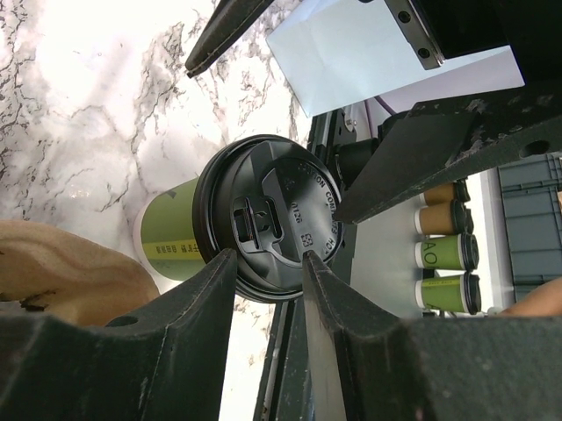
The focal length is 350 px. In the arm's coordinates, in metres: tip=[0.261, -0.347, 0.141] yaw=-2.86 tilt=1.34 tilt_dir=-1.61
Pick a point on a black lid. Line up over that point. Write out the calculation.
Black lid: at (266, 199)
Where the gripper would land: (250, 260)
Error right in the picture ≈ 0.008 m
Error up in the picture ≈ 0.031 m
Picture right, in the arm's axes = (cos(yaw), sin(yaw)) = (cos(-2.86), sin(-2.86)) = (-0.961, -0.278)
Picture up, in the arm's axes = (-sin(yaw), cos(yaw)) = (0.278, -0.961)
Move = error right × picture right + error up × picture up = 0.008 × (-0.961, -0.278) + 0.031 × (0.278, -0.961) = (0.001, -0.032) m
New position = tip + move = (0.261, -0.347) + (0.001, -0.032) = (0.262, -0.379) m
Length of the move = √(0.001² + (-0.032)²) = 0.032 m
Lined up before moving (within 0.02 m)? 0.032 ≥ 0.02, so no
